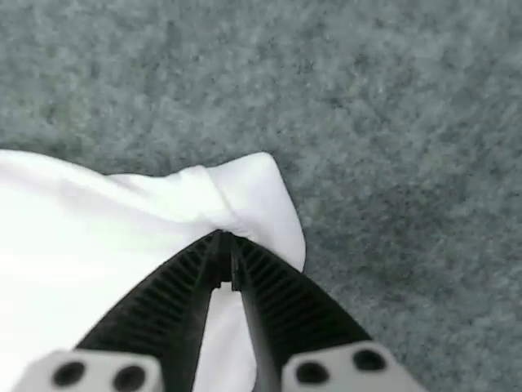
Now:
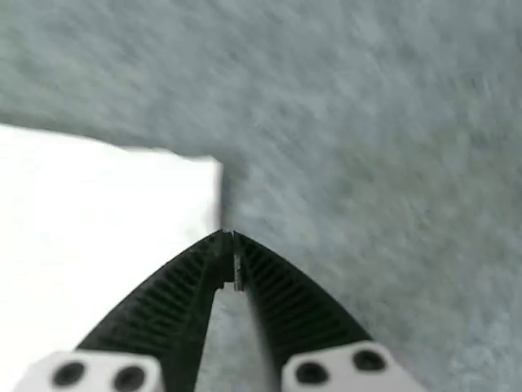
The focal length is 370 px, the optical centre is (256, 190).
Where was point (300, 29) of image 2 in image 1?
out of view
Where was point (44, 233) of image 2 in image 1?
out of view
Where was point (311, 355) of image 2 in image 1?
on the gripper
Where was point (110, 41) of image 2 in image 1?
out of view
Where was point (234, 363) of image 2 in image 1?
out of view
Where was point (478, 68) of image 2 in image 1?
out of view
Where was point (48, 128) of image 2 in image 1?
out of view
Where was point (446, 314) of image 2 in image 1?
out of view
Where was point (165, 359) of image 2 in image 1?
on the gripper
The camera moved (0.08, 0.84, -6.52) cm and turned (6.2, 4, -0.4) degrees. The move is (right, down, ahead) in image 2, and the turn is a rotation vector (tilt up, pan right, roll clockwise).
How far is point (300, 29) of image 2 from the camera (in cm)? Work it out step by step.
Match in image 1: out of view, so can't triangulate
Depth ≈ 15.6 cm
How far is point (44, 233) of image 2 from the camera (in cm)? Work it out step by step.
Match in image 1: out of view, so can't triangulate
Depth ≈ 17.8 cm
